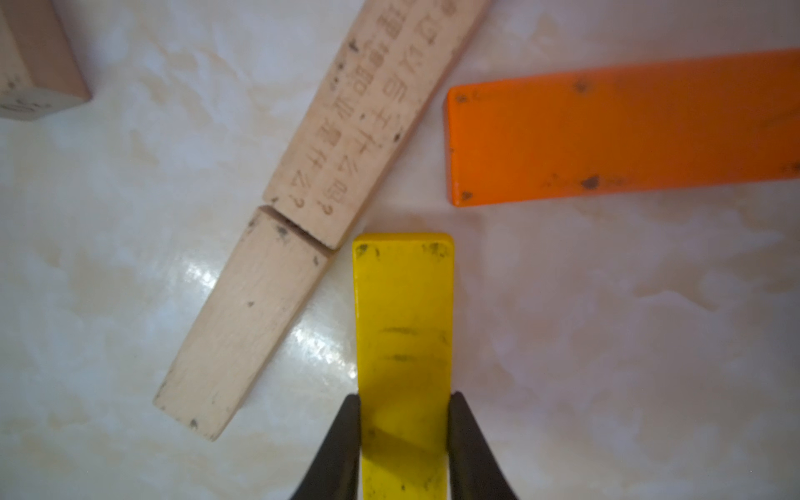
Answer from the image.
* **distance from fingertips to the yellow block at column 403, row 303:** 0.040 metres
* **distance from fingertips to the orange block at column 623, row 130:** 0.101 metres
